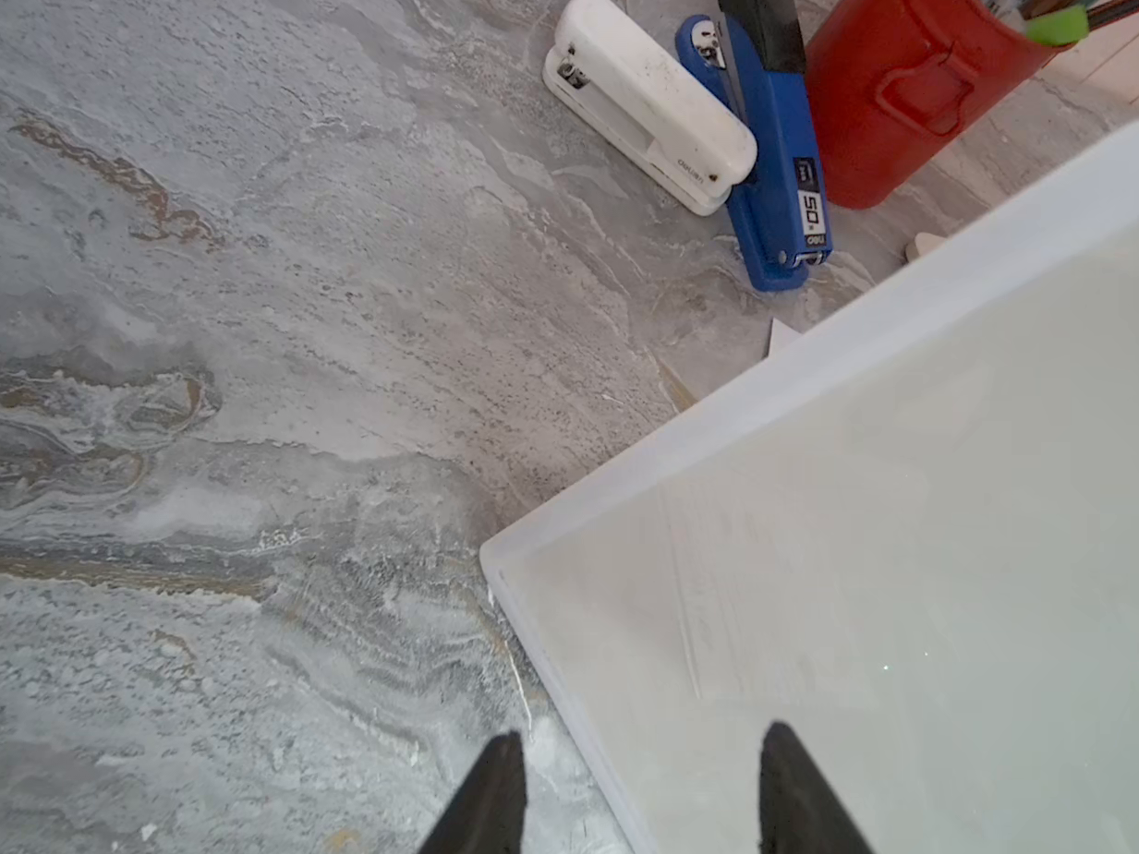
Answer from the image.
Q: Give me a length estimate for the white stapler at (611, 71). Give it in cm.
A: 10.1 centimetres
